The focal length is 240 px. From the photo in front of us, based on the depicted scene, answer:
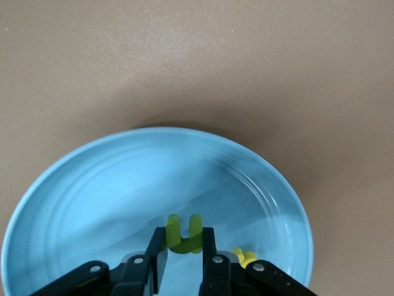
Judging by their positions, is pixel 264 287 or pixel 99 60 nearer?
pixel 264 287

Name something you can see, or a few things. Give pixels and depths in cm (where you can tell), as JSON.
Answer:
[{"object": "blue plate", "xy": [92, 185], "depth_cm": 15.5}, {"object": "yellow letter", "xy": [243, 256]}]

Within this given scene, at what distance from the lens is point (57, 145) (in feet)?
0.502

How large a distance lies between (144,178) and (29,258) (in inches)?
3.48

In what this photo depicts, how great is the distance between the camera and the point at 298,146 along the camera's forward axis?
168 mm

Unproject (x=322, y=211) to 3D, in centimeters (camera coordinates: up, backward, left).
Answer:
(-4.7, -18.2, -9.5)

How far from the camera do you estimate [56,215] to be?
154mm

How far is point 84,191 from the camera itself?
0.156 meters

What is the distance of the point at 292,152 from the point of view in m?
0.168

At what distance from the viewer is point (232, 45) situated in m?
0.148

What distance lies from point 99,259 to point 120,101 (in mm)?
114

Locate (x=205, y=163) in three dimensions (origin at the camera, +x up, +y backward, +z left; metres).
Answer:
(-0.008, -0.156, -0.004)

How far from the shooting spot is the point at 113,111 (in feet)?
0.495

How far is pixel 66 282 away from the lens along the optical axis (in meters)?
0.099

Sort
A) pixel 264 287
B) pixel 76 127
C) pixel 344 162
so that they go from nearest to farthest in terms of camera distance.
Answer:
pixel 264 287 → pixel 76 127 → pixel 344 162

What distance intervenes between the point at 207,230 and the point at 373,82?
150 millimetres

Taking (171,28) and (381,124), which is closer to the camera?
(171,28)

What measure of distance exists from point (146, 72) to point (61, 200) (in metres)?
0.098
